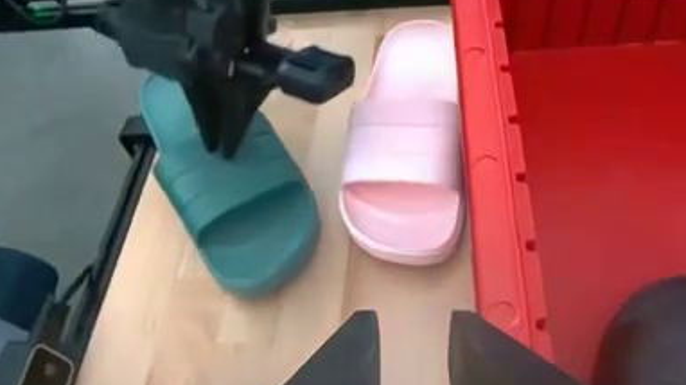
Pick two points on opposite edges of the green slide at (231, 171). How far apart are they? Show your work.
True span ≈ 9.2 cm
Opposite edges: (175, 204), (281, 142)
Apparent span = √((281 − 175)² + (204 − 142)²) = 123 px
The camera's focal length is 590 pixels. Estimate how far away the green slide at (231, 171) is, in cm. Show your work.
Distance = focal length × true span ÷ apparent span = 590 × 9.2 ÷ 123 = 44.1 cm
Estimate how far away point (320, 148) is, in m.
0.511
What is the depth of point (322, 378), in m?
0.076
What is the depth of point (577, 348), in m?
0.368
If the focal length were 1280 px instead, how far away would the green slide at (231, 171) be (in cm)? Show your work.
Distance = focal length × true span ÷ apparent span = 1280 × 9.2 ÷ 123 = 95.7 cm
